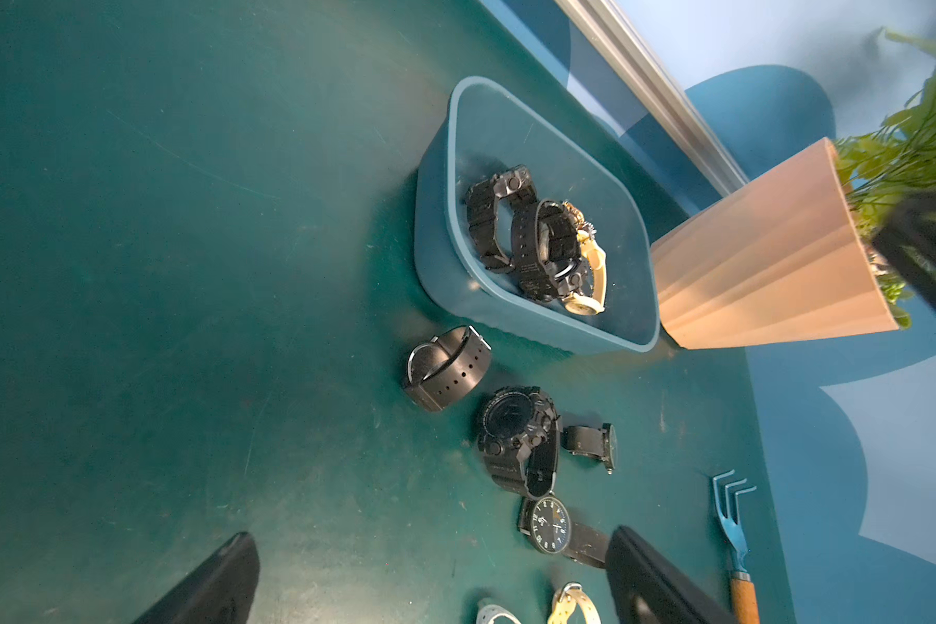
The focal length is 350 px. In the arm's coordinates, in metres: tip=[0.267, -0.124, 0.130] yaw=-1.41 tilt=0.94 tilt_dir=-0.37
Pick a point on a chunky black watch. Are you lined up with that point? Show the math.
Chunky black watch: at (519, 419)
Going straight down, the gripper lands at: (309, 483)
Offset right in the picture ≈ 0.125 m
Offset up in the picture ≈ 0.032 m
Picture right, in the arm's axes = (cos(yaw), sin(yaw)) = (cos(-1.41), sin(-1.41)) = (0.160, -0.987)
Picture up, in the arm's axes = (-sin(yaw), cos(yaw)) = (0.987, 0.160)
Move = offset right × picture right + offset up × picture up = 0.125 × (0.160, -0.987) + 0.032 × (0.987, 0.160) = (0.052, -0.118) m
Target = tip + move = (0.267, -0.124) + (0.052, -0.118) = (0.319, -0.242) m
Distance to move = √(0.052² + (-0.118)²) = 0.129 m
Lined up (within 0.02 m)? 0.129 ≥ 0.02, so no
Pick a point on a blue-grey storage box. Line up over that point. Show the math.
Blue-grey storage box: at (492, 135)
Going straight down, the gripper lands at: (309, 483)
Offset right in the picture ≈ 0.108 m
Offset up in the picture ≈ 0.240 m
Picture right, in the arm's axes = (cos(yaw), sin(yaw)) = (cos(-1.41), sin(-1.41)) = (0.160, -0.987)
Picture up, in the arm's axes = (-sin(yaw), cos(yaw)) = (0.987, 0.160)
Move = offset right × picture right + offset up × picture up = 0.108 × (0.160, -0.987) + 0.240 × (0.987, 0.160) = (0.254, -0.068) m
Target = tip + move = (0.267, -0.124) + (0.254, -0.068) = (0.521, -0.192) m
Distance to move = √(0.254² + (-0.068)²) = 0.263 m
Lined up before the move (within 0.02 m)? 0.263 ≥ 0.02, so no
